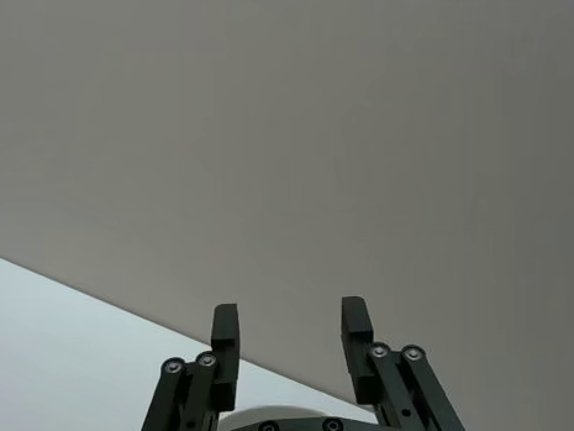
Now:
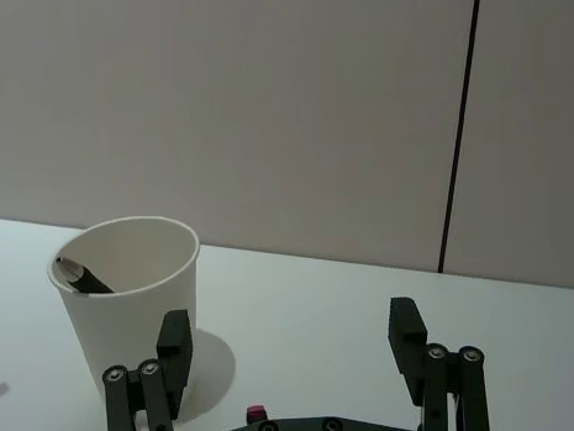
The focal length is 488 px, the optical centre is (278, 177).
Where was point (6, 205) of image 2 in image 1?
[93, 277]
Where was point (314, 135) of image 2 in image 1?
[535, 299]
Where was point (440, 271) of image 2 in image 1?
out of view
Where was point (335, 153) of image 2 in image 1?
[561, 332]
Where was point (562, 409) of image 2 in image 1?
out of view
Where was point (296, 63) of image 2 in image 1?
[537, 198]
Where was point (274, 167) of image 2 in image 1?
[460, 326]
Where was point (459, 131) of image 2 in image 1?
out of view
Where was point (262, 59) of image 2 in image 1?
[484, 182]
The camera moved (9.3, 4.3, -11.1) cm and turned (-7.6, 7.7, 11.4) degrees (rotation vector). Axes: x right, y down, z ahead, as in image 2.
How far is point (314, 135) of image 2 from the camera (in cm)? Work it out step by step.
Same point in image 1: (535, 299)
Lens distortion: small
With the camera's turn undone = (535, 299) rotated by (7.6, -7.7, -11.4) degrees = (464, 185)
Parallax in x = 464 - 314 = 150 px
Pixels from centre = 464 - 278 = 186 px
Depth = (focal length · move right - pixels from centre · move ahead) / parallax = (488 · 9.3 - 186 · (-11.1)) / 150 = (4538.4 - (-2064.6)) / 150 = 6603 / 150 = 44.0 cm
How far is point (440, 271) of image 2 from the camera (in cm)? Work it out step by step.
Same point in image 1: out of view, so can't triangulate
Depth by eye ≈ 45.8 cm
